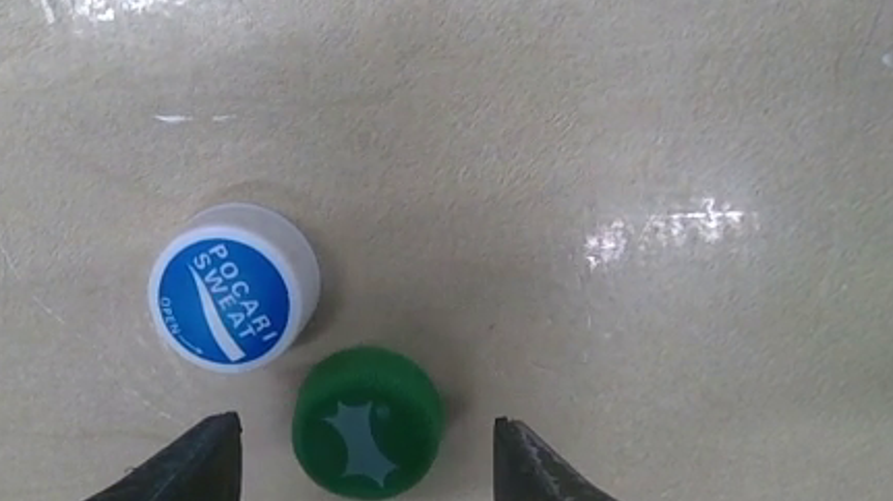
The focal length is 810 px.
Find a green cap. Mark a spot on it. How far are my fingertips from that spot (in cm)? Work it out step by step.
Where the fingertips would meet: at (364, 434), depth ≈ 14.8 cm
Green cap: at (369, 419), depth ≈ 15.3 cm
Ahead = object depth − fingertip depth = 15.3 − 14.8 = 0.5 cm
Right of the fingertips ≈ 0.1 cm
Down from the fingertips ≈ -0.2 cm
Straight-line distance = √(ahead² + right² + down²) = √(0.5² + 0.1² + (-0.2)²) = 0.5 cm
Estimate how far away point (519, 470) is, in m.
0.11
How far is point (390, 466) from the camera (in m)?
0.16
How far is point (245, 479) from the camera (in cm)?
17.6
